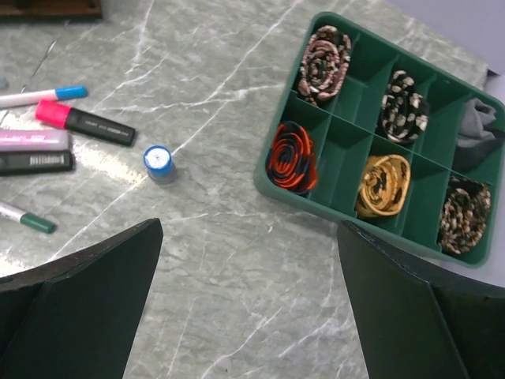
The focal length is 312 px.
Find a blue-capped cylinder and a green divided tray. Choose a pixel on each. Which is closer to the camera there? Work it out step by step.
Blue-capped cylinder: pixel (159, 163), depth ≈ 31.7 cm
Green divided tray: pixel (316, 208), depth ≈ 34.9 cm
Compare the depths: 31.7 < 34.9
Closer to the camera: blue-capped cylinder
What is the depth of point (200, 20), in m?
0.42
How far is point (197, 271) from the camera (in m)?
0.37
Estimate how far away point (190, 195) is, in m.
0.39
